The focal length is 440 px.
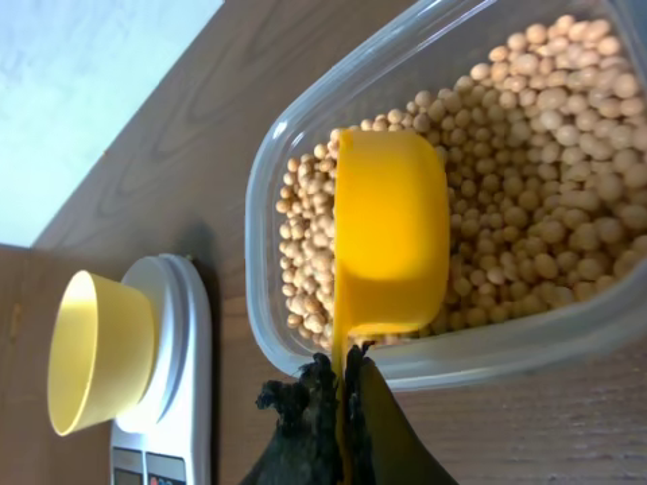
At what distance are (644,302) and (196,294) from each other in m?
0.300

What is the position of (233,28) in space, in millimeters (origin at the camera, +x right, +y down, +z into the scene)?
(-87, -206, 421)

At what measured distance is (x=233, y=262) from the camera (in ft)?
1.123

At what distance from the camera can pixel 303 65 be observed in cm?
32.1

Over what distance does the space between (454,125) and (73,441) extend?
0.598 metres

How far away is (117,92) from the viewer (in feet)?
1.848

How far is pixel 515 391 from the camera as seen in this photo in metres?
0.172

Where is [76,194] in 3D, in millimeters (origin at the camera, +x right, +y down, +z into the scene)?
(-439, -85, 777)

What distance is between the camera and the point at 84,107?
586mm

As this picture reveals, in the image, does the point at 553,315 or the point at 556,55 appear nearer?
the point at 553,315

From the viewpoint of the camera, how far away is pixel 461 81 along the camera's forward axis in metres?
0.159

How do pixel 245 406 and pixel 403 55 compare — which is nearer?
pixel 403 55

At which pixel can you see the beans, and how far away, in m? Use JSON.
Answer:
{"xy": [534, 175], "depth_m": 0.143}

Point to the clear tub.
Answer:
[547,342]

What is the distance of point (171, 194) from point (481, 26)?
37.9cm

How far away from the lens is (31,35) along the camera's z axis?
0.474 metres

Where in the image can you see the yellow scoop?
(388, 231)

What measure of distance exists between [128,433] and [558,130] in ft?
1.281

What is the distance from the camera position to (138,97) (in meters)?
0.576
